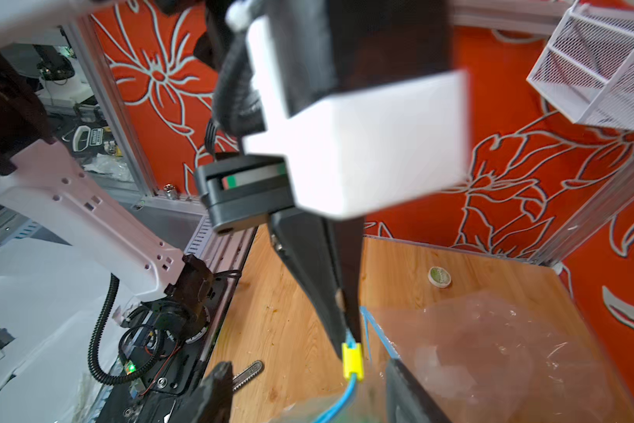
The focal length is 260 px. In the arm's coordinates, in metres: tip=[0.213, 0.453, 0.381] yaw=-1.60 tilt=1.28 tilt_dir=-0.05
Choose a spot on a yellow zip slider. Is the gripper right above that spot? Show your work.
Yellow zip slider: at (352, 353)
Going straight down, the gripper lands: below the image
Gap right in the image: about 0.024 m
Gap up in the image: about 0.022 m
Image right, in the arm's axes = (cos(yaw), sin(yaw)) = (cos(-1.60), sin(-1.60)) = (-0.029, -1.000)
Image up, in the arm's axes = (-sin(yaw), cos(yaw)) = (1.000, -0.029)
Move = gap right * image right + gap up * image up = 0.024 * (-0.029, -1.000) + 0.022 * (1.000, -0.029) = (0.021, -0.025) m
Target = tip + move = (0.213, 0.453) + (0.021, -0.025) = (0.234, 0.428) m
Length of the move = sqrt(0.021^2 + (-0.025)^2) = 0.033 m
Lined up (within 0.02 m)? 0.033 >= 0.02, so no
